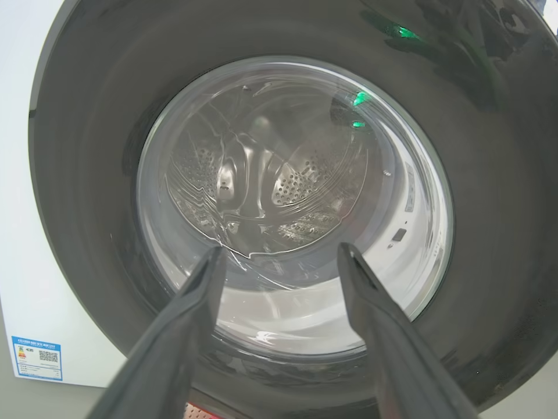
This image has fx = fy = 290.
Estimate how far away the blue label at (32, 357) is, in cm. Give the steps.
Actual size ≈ 6.9 cm
Edges: (14, 356), (61, 361)
Size in pixels = √((61 - 14)² + (361 - 356)²) = 47 px
Distance from the camera = focal length · actual size / size in pixels = 290 · 6.9 / 47 = 42.6 cm
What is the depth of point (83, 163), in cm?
24.5
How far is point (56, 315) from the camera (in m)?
0.360
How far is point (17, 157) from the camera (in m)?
0.253
